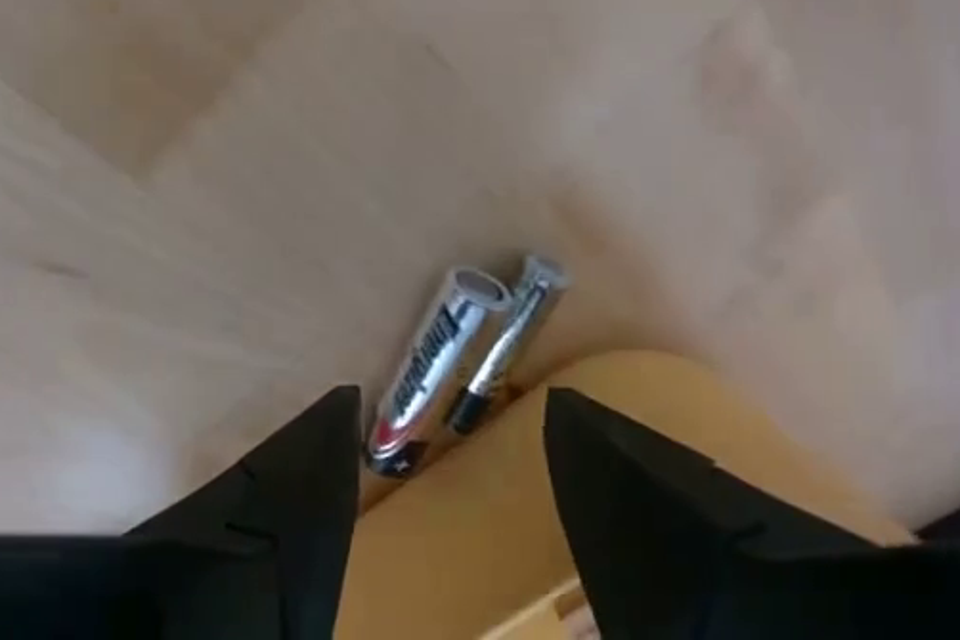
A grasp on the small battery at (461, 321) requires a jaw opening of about 1.2 centimeters.
